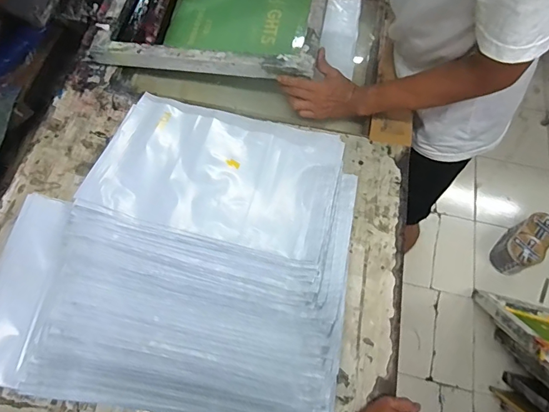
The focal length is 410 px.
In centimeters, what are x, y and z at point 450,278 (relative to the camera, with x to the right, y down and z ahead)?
(61.0, 25.2, 148.3)

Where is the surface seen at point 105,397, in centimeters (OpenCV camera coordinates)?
(-23.7, 26.8, 58.0)

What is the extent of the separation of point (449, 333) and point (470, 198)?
1.727 ft

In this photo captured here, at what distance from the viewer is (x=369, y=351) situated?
0.647m

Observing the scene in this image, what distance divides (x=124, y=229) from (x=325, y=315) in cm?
33.3

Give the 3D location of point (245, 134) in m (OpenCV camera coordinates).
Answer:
(-0.056, -0.138, 0.779)

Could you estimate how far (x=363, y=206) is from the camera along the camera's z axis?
743 mm

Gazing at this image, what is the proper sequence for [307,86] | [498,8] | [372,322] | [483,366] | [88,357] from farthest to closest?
1. [483,366]
2. [307,86]
3. [372,322]
4. [88,357]
5. [498,8]

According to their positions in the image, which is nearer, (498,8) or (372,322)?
(498,8)

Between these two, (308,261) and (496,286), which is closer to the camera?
(308,261)

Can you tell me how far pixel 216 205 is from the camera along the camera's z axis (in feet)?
2.243

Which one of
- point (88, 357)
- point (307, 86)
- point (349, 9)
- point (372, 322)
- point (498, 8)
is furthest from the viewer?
point (349, 9)

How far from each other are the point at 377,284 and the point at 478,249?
102.9cm

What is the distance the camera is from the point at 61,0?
3.240 ft

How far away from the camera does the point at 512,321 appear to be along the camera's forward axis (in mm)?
1192

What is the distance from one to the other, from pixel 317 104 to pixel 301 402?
1.653 ft

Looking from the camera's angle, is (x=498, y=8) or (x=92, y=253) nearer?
(x=498, y=8)

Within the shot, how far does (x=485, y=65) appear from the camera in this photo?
0.600 meters

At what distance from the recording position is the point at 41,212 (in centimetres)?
64.8

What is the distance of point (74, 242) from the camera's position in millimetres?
625

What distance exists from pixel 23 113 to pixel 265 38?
644 mm

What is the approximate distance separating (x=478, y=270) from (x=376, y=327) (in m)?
1.015

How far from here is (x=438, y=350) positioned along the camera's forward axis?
1.391 metres
